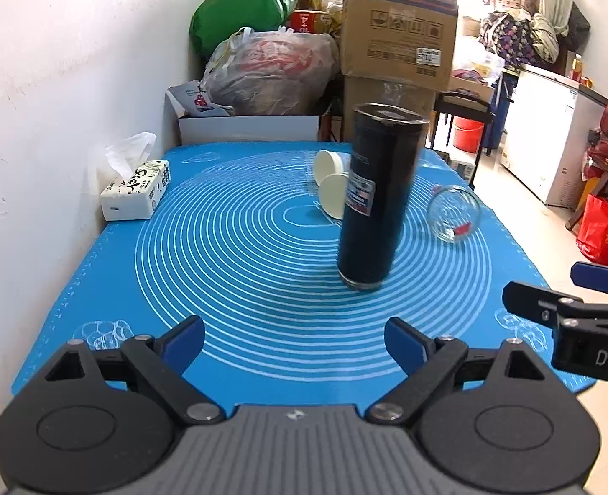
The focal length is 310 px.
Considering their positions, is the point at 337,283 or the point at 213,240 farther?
the point at 213,240

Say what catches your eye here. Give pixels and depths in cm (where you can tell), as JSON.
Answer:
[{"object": "tissue box", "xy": [136, 190], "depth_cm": 42.8}, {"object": "blue mat", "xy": [228, 266], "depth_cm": 37.9}, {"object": "clear glass jar", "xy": [454, 213]}]

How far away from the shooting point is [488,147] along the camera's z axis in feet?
7.001

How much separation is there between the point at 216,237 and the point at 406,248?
0.265 metres

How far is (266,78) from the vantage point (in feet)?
2.327

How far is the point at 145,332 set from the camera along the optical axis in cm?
28.9

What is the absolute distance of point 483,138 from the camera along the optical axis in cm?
80.2

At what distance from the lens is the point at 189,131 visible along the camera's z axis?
73.7 cm

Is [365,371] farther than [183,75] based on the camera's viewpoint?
No

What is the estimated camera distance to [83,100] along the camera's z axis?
13.86 inches

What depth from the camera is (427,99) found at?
0.716m

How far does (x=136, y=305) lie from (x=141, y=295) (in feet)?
0.054

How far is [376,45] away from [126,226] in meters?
0.626

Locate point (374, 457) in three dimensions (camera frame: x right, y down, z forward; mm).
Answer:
(13, 38, 46)

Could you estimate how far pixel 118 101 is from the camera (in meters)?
0.456

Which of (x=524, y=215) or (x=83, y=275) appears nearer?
(x=83, y=275)

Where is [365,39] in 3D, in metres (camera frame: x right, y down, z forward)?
(0.140, -0.459, 0.572)

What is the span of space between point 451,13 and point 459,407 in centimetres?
77.8
